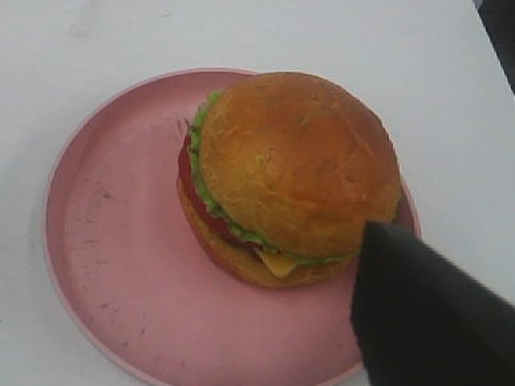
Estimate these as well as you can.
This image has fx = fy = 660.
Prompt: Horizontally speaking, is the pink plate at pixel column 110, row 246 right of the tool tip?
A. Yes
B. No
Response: B.

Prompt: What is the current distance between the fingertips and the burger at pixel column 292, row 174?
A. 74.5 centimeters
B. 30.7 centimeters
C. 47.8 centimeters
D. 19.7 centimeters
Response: D.

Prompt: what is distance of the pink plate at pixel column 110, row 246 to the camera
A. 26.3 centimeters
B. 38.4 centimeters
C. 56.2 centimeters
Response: B.

